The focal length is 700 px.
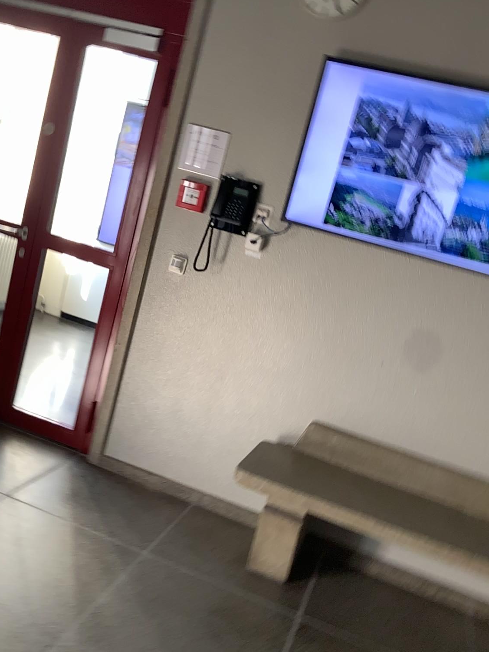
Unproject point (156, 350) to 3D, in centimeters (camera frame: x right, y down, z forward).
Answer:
(-45, 12, 352)

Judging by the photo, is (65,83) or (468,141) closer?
(468,141)

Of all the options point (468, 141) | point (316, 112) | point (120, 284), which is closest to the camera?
point (468, 141)

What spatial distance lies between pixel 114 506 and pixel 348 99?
2132 mm

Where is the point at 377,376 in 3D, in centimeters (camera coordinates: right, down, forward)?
(62, 23, 323)

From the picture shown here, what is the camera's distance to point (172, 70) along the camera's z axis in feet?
11.0

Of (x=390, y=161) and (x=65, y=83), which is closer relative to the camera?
(x=390, y=161)

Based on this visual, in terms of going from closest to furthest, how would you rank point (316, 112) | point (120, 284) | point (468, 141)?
point (468, 141) < point (316, 112) < point (120, 284)

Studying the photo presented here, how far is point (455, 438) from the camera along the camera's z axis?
316cm

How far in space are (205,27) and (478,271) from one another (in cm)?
168

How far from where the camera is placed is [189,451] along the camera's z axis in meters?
3.51

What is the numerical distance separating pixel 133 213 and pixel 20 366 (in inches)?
49.7

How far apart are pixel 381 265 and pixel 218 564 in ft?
4.96

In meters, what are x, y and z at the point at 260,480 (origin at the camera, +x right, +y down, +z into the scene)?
(0.07, 0.65, 2.92)

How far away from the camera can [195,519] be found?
3.36 metres

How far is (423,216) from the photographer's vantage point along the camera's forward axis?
9.97 feet

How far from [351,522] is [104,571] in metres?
1.00

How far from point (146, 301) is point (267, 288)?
2.05 ft

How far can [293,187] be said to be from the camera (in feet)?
10.6

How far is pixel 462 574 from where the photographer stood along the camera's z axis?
2687mm

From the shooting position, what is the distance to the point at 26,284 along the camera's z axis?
3.70 meters

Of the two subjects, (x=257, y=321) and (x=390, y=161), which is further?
(x=257, y=321)

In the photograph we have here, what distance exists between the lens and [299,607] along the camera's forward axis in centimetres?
285
